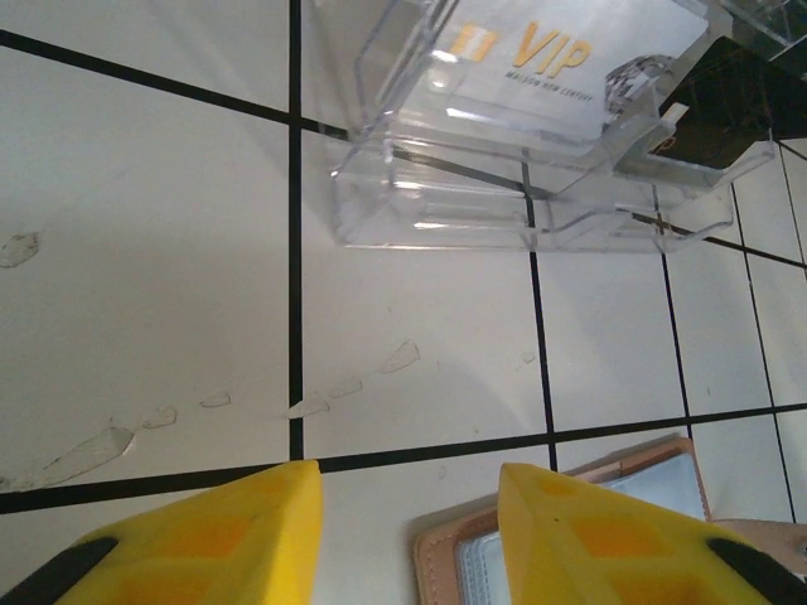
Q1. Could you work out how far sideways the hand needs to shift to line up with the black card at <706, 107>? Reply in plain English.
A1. Should be 4.3 in right.

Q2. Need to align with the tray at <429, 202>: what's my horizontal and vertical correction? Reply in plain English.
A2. The move is 0.3 in right and 1.1 in up.

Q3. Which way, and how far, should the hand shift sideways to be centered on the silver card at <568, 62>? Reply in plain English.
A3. Approximately 1.8 in right.

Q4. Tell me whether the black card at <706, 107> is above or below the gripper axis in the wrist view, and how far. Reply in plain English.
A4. Should be 2.2 in up.

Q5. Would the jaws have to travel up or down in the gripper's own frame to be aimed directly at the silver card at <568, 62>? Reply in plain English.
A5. To aim directly at the silver card at <568, 62>, the end effector must shift, in its own frame, up.

